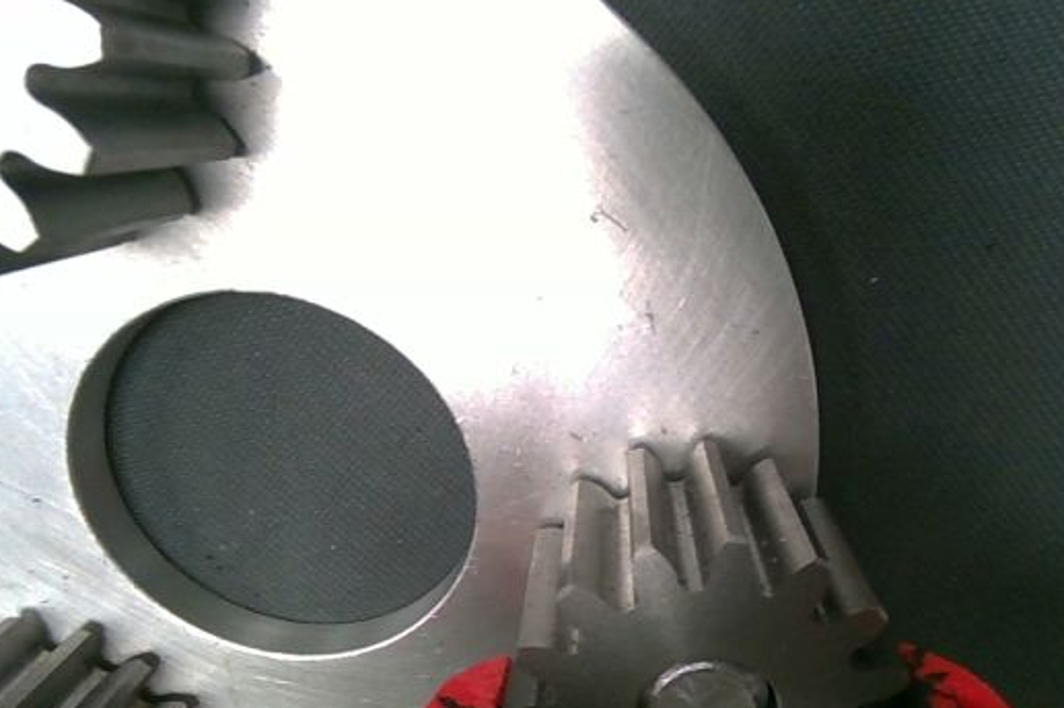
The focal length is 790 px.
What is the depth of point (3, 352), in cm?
9.3
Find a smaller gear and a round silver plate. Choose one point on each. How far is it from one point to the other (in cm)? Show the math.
Smaller gear: pixel (706, 661), depth ≈ 8.0 cm
Round silver plate: pixel (484, 175), depth ≈ 8.5 cm
Difference across the image ≈ 5.6 cm
Depth difference = 8.5 - 8.0 = 0.5 cm
Total distance = √(difference across the image² + depth difference²) = √(5.6² + 0.5²) = 5.6 cm
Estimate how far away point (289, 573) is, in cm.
11.3
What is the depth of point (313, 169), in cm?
8.4
